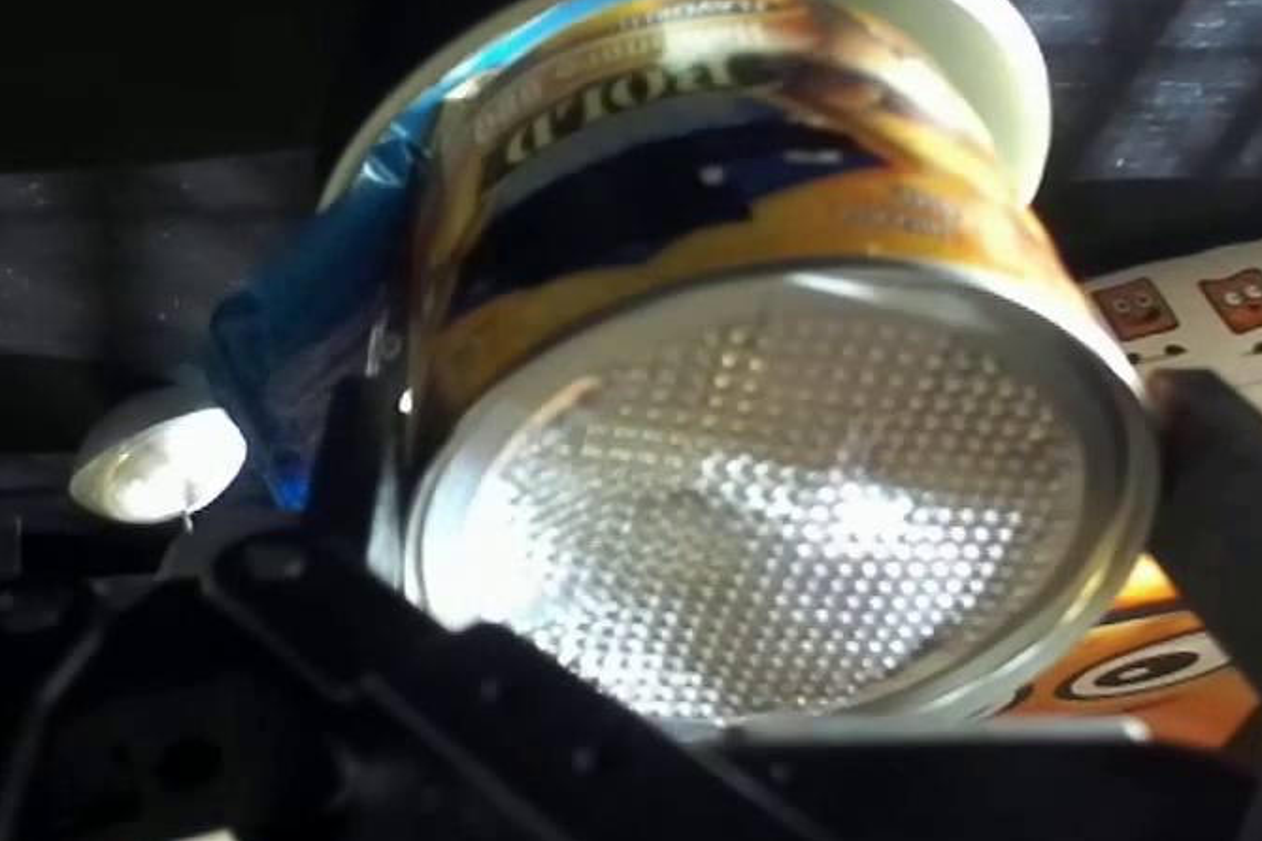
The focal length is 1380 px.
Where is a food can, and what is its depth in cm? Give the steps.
Pixel: (776, 396)
Edges: (408, 345), (1112, 345)
Size in pixels = 1112 - 408 = 704 px
Physical size ~ 7.4 cm
Depth = focal length * physical size / size in pixels = 1380 * 7.4 / 704 = 14.5 cm
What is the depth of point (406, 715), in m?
0.09
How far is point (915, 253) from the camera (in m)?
0.14
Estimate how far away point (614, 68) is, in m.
0.17
